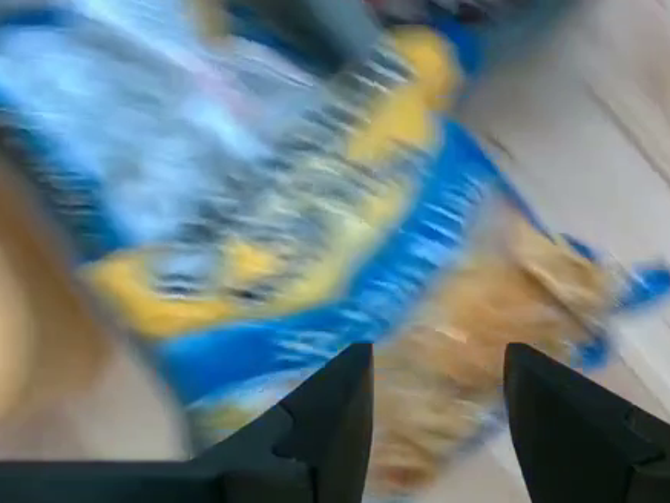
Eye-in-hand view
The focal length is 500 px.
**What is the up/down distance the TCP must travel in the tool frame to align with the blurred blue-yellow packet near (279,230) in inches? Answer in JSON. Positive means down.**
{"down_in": -0.7}

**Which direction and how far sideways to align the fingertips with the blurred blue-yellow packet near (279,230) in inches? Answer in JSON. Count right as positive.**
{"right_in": -1.7}

